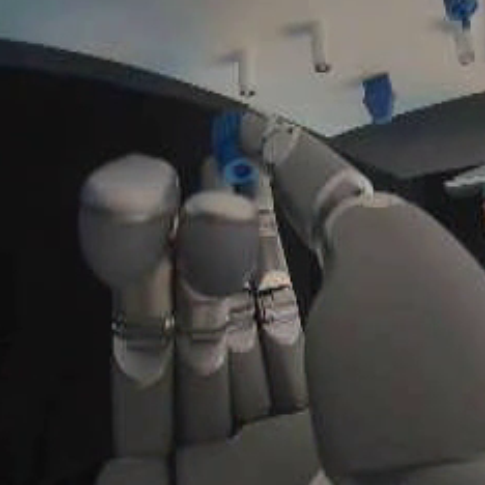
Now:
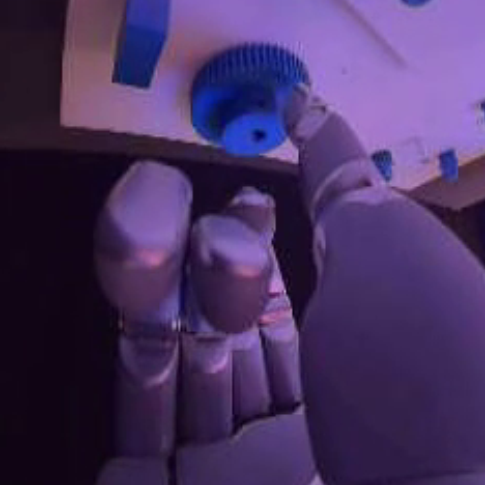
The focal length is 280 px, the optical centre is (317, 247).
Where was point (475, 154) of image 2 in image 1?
[432, 99]
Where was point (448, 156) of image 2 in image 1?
[380, 83]
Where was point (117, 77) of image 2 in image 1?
moved
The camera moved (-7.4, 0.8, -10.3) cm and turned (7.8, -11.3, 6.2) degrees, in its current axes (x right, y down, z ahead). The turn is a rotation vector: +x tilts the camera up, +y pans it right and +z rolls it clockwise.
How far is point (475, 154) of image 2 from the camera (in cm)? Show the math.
In image 1: (432, 99)
Lens distortion: too large to triangulate
Estimated depth ≈ 30.8 cm
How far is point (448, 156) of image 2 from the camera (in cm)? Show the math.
In image 1: (380, 83)
Lens distortion: too large to triangulate
Estimated depth ≈ 27.6 cm
